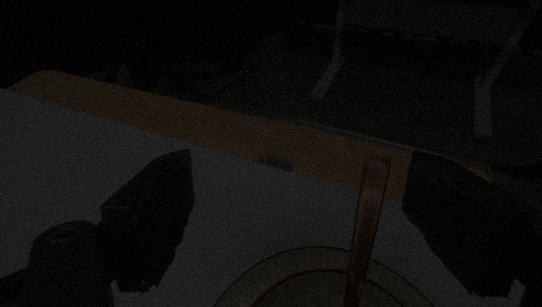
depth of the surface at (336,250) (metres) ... 0.226
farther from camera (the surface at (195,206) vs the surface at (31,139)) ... surface at (31,139)
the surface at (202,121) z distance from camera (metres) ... 0.429
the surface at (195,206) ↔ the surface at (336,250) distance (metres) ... 0.154
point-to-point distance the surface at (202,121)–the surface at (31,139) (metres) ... 0.238
